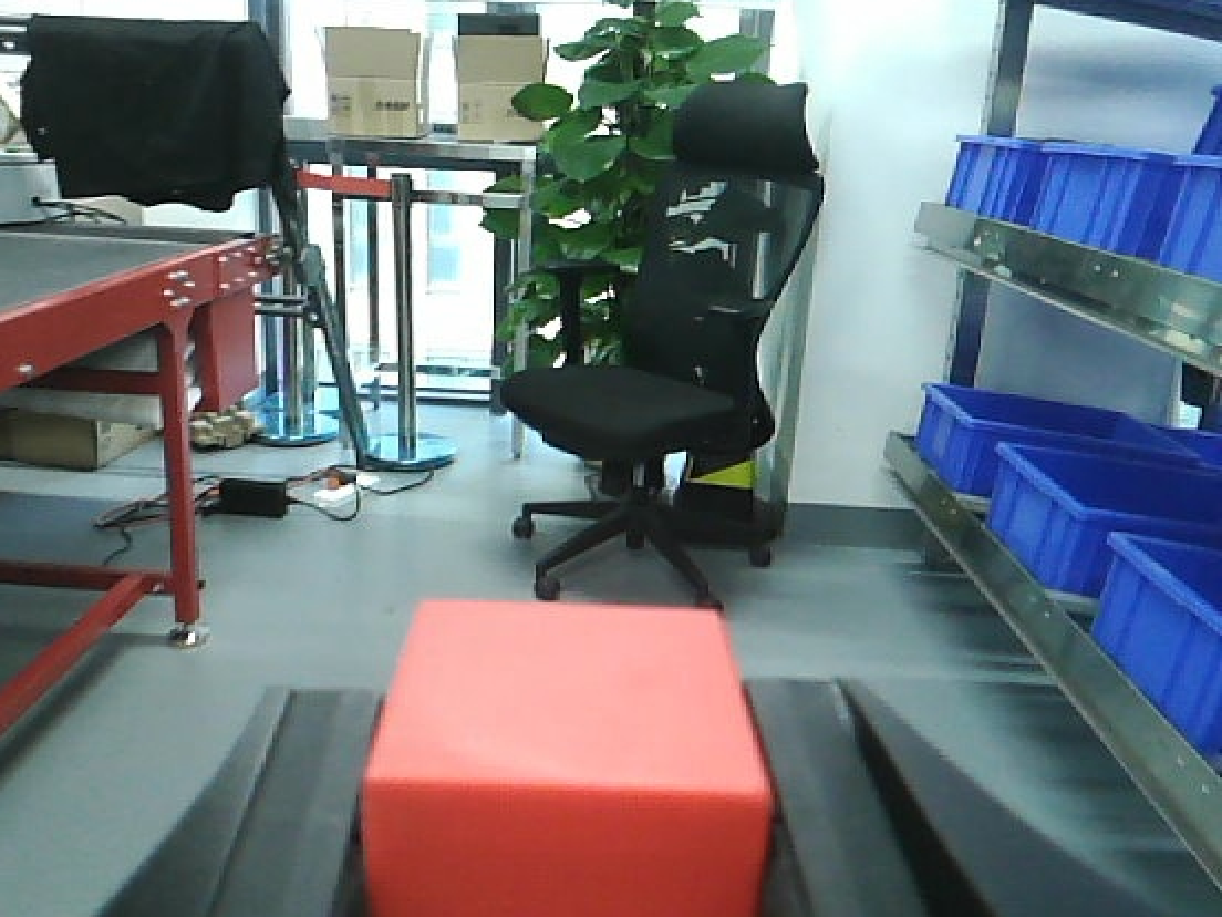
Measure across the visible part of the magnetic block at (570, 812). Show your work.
True size: about 3.1 cm
Opposite edges: (364, 812), (771, 812)
Size in the image = 771 - 364 = 407 px
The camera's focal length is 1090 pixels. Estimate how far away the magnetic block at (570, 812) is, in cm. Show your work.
Distance from the camera = focal length * true size / size in the image = 1090 * 3.1 / 407 = 8.3 cm
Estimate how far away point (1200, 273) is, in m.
1.422
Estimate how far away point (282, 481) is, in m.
2.917
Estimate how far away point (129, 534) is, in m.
2.752
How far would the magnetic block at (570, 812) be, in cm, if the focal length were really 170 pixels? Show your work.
Distance from the camera = focal length * true size / size in the image = 170 * 3.1 / 407 = 1.3 cm
